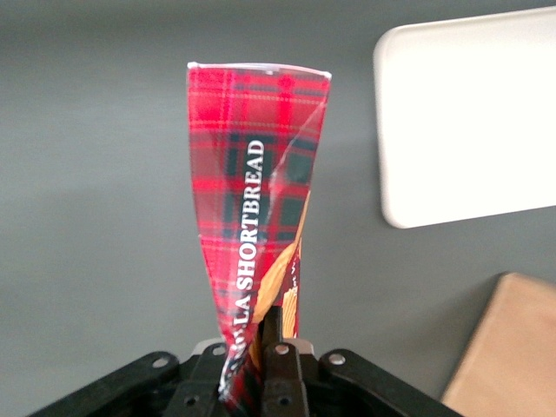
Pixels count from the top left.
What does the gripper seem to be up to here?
Holding a snack packet
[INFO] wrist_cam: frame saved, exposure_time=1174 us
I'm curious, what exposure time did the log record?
The log recorded an exposure time of 1174 us.
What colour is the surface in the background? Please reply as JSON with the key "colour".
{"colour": "grey"}
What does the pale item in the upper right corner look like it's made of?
Probably white plastic
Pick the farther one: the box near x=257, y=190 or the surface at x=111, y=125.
The surface at x=111, y=125.
